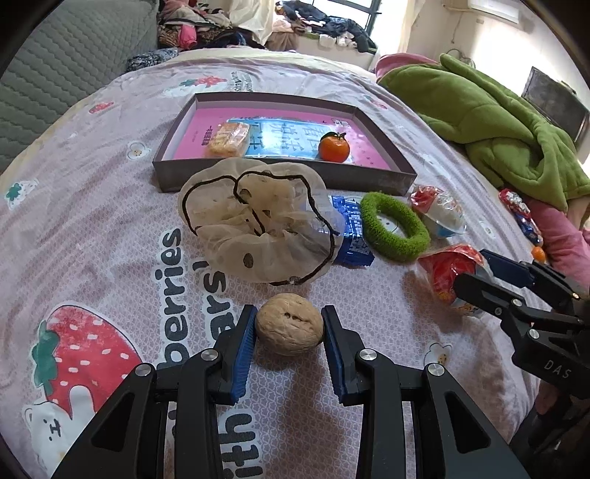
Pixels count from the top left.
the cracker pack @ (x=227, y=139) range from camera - 8.5 in.
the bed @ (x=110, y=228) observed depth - 5.9 in.
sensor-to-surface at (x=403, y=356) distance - 5.1 in.
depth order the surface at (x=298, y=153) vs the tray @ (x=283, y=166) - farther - The surface at (x=298, y=153).
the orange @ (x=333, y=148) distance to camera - 9.8 in.
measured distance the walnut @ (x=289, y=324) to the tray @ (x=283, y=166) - 3.8 in.
